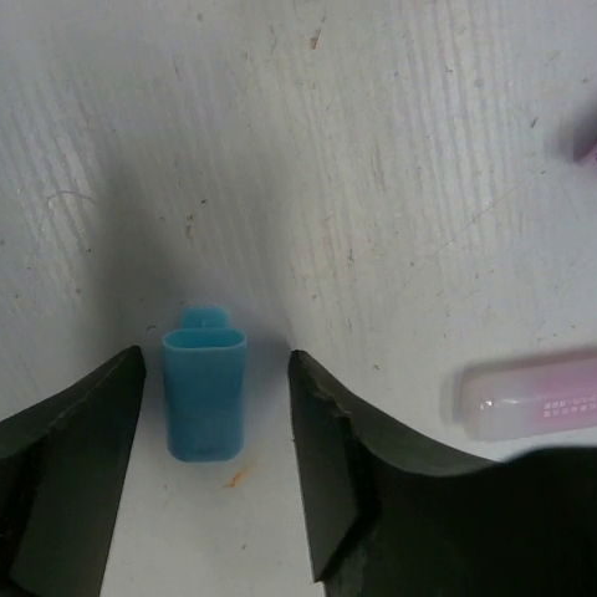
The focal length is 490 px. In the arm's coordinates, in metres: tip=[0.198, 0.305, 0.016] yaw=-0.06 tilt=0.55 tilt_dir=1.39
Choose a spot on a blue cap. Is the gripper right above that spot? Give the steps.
Blue cap: at (204, 398)
Where the gripper would land: (214, 360)
Error right in the picture ≈ -0.004 m
Error up in the picture ≈ -0.004 m
Picture right, in the arm's axes = (cos(yaw), sin(yaw)) = (cos(-0.06), sin(-0.06)) = (0.998, -0.060)
Picture up, in the arm's axes = (-sin(yaw), cos(yaw)) = (0.060, 0.998)
Move = error right * picture right + error up * picture up = -0.004 * (0.998, -0.060) + (-0.004) * (0.060, 0.998) = (-0.004, -0.004) m
Goal = tip + move = (0.198, 0.305) + (-0.004, -0.004) = (0.194, 0.301) m
Distance to move = sqrt((-0.004)^2 + (-0.004)^2) = 0.006 m
Lined up (within 0.02 m)? 0.006 < 0.02, so yes
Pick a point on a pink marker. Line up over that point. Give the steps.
Pink marker: at (546, 394)
Where the gripper would land: (214, 360)
Error right in the picture ≈ 0.103 m
Error up in the picture ≈ -0.010 m
Picture right, in the arm's axes = (cos(yaw), sin(yaw)) = (cos(-0.06), sin(-0.06)) = (0.998, -0.060)
Picture up, in the arm's axes = (-sin(yaw), cos(yaw)) = (0.060, 0.998)
Move = error right * picture right + error up * picture up = 0.103 * (0.998, -0.060) + (-0.010) * (0.060, 0.998) = (0.102, -0.016) m
Goal = tip + move = (0.198, 0.305) + (0.102, -0.016) = (0.300, 0.289) m
Distance to move = sqrt(0.102^2 + (-0.016)^2) = 0.103 m
Lined up before the move (within 0.02 m)? 0.103 >= 0.02, so no
